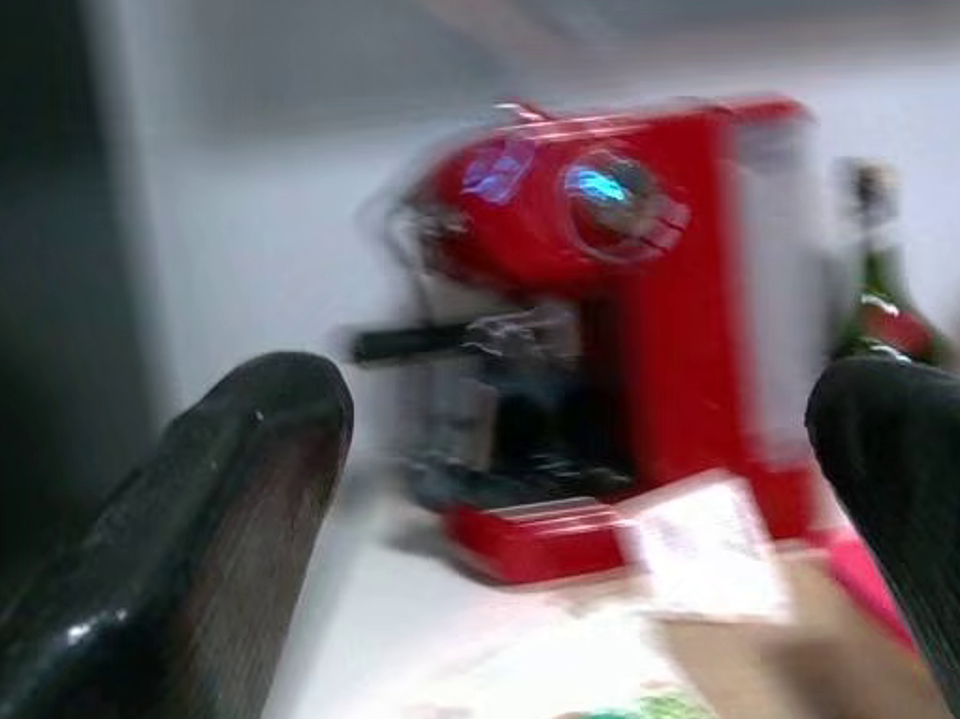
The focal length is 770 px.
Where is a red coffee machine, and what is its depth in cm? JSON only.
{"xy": [646, 239], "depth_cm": 44.8}
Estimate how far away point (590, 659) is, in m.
0.352
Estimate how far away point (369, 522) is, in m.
0.577
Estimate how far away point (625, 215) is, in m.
0.445
